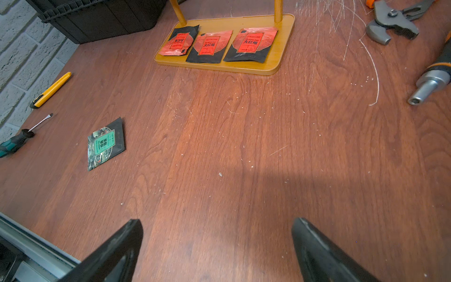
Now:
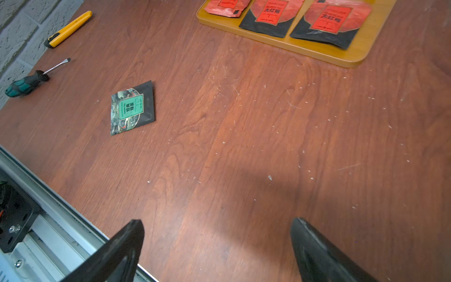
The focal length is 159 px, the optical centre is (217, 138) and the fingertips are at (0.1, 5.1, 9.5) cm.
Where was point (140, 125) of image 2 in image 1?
[113, 156]
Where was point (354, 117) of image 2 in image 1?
[278, 111]
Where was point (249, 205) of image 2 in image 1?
[205, 201]
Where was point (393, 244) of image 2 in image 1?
[318, 204]
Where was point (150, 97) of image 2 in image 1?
[121, 130]
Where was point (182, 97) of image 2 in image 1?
[147, 125]
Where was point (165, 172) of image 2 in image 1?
[135, 191]
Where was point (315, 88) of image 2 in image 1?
[247, 95]
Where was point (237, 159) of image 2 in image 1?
[194, 165]
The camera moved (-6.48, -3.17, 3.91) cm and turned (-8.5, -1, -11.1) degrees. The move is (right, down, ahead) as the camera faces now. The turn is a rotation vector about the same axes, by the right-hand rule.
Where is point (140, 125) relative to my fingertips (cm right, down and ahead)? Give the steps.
Match in image 1: (113, 156)
Lens distortion: small
Corrected for the turn = (113, 156) rotated by (8.5, 1, 11.1) degrees = (117, 112)
Shift in x = 117 − 140 = -23 px
Pixels from centre = 117 − 217 = -100 px
Depth = (focal length × move right − pixels from centre × move ahead) / shift = (159 × (-6.48) − (-100) × 3.91) / (-23) = (-1030.32 − (-391)) / (-23) = -639.32 / (-23) = 27.8 cm
Right of the camera ≈ -13.5 cm
Down from the camera ≈ -2.1 cm
From the fingertips = (right, down, depth) − fingertips = (-13.5, -2.1, 27.8) − (0.1, 5.1, 9.5) = (-13.6, -7.2, 18.3) cm
Would the fingertips close on that exact spot? no
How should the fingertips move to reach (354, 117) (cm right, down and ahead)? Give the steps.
Match in image 1: (278, 111)
Lens distortion: small
Corrected for the turn = (278, 111) rotated by (8.5, 1, 11.1) degrees = (290, 99)
Shift in x = 290 − 354 = -64 px
Pixels from centre = 290 − 217 = 73 px
Depth = (focal length × move right − pixels from centre × move ahead) / shift = (159 × (-6.48) − 73 × 3.91) / (-64) = (-1030.32 − 285.43) / (-64) = -1315.75 / (-64) = 20.6 cm
Right of the camera ≈ 17.9 cm
Down from the camera ≈ -2.5 cm
From the fingertips = (right, down, depth) − fingertips = (17.9, -2.5, 20.6) − (0.1, 5.1, 9.5) = (17.8, -7.6, 11.1) cm
Would the fingertips close on that exact spot? no
